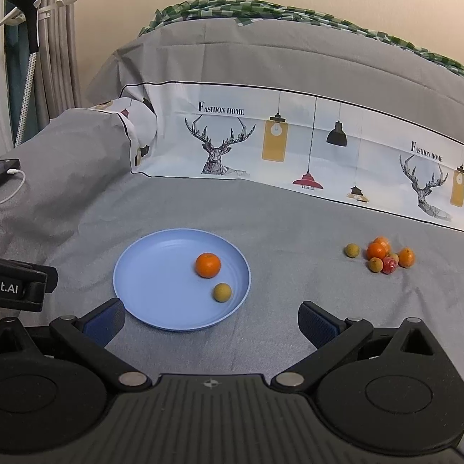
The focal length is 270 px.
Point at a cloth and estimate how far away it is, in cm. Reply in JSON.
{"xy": [247, 11], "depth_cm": 56.4}
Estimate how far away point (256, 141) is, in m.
0.686
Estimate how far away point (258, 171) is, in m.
0.685
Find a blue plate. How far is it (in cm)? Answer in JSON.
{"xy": [160, 289], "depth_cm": 38.4}
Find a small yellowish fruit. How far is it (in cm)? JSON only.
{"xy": [376, 265], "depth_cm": 41.8}
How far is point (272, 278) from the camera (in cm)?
41.3
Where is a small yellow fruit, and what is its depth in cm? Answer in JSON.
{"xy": [221, 292], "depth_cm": 36.5}
